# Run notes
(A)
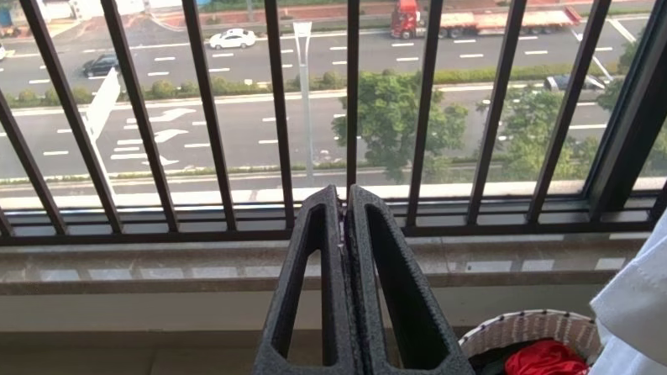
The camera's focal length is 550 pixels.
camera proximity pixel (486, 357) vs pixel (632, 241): pixel (486, 357)
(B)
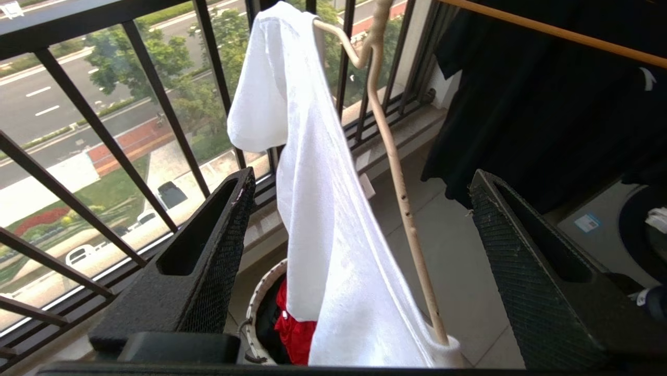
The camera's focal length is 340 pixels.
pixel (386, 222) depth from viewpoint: 159.8 cm
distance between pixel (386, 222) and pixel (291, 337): 80.9 cm
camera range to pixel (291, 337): 91.6 cm
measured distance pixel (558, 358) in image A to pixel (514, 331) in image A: 8.2 cm
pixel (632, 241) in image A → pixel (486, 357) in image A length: 64.4 cm
